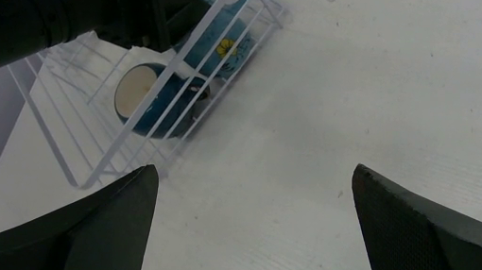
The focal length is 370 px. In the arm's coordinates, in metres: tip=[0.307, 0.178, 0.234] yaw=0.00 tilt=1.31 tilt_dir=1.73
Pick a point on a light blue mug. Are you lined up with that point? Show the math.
Light blue mug: at (209, 63)
Going straight down, the gripper lands at: (380, 224)
Offset right in the image ≈ -0.148 m
Offset up in the image ≈ 0.173 m
Image right, in the arm's axes = (cos(yaw), sin(yaw)) = (cos(0.00), sin(0.00)) = (1.000, 0.000)
Image up, in the arm's axes = (-sin(yaw), cos(yaw)) = (0.000, 1.000)
Move = offset right × image right + offset up × image up = -0.148 × (1.000, 0.000) + 0.173 × (0.000, 1.000) = (-0.148, 0.173) m
Target = tip + move = (0.307, 0.178) + (-0.148, 0.173) = (0.159, 0.351) m
Distance to move = √((-0.148)² + 0.173²) = 0.228 m
Lined up (within 0.02 m)? 0.228 ≥ 0.02, so no
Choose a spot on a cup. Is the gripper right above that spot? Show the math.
Cup: at (140, 78)
Going straight down, the gripper lands at: (380, 224)
Offset right in the image ≈ -0.220 m
Offset up in the image ≈ 0.160 m
Image right, in the arm's axes = (cos(yaw), sin(yaw)) = (cos(0.00), sin(0.00)) = (1.000, 0.000)
Image up, in the arm's axes = (-sin(yaw), cos(yaw)) = (0.000, 1.000)
Move = offset right × image right + offset up × image up = -0.220 × (1.000, 0.000) + 0.160 × (0.000, 1.000) = (-0.220, 0.160) m
Target = tip + move = (0.307, 0.178) + (-0.220, 0.160) = (0.087, 0.338) m
Distance to move = √((-0.220)² + 0.160²) = 0.272 m
Lined up (within 0.02 m)? 0.272 ≥ 0.02, so no
